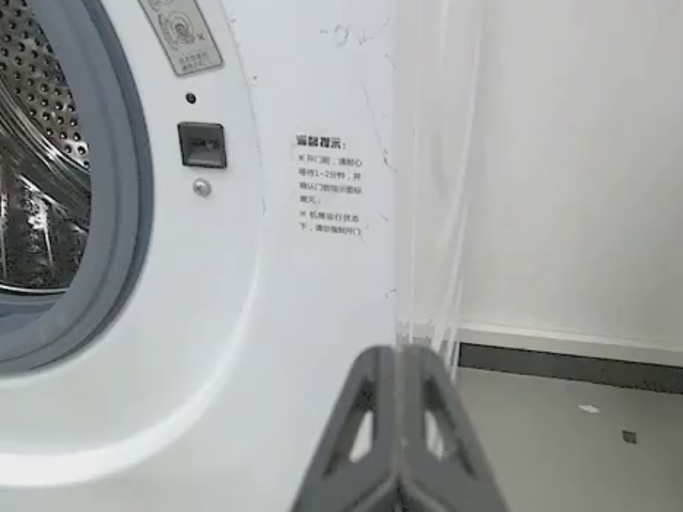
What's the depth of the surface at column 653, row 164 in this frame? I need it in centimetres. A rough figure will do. Around 80 cm.
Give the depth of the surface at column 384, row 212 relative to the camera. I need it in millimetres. Estimated at 331 mm.
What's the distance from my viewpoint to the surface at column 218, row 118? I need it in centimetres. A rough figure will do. It's about 35 cm away.
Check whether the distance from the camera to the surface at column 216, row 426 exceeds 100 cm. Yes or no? No.
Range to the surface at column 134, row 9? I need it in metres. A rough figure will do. The depth is 0.34 m.
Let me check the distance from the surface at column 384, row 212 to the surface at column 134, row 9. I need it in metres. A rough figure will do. Around 0.15 m.
